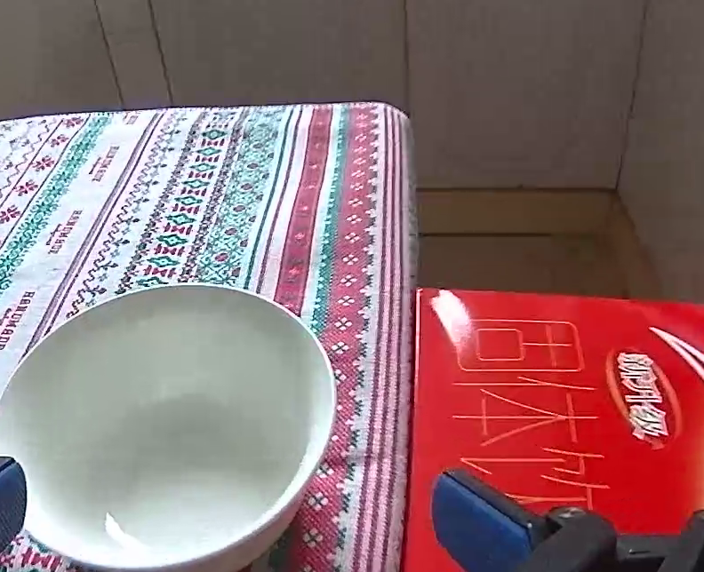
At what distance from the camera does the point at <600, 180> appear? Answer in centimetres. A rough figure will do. 111 cm
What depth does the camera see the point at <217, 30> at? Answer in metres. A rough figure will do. 0.95 m
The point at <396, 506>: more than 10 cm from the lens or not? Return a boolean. True
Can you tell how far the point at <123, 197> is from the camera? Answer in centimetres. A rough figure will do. 37 cm
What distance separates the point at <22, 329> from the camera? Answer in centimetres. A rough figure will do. 29 cm
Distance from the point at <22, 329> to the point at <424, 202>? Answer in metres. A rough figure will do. 0.92 m
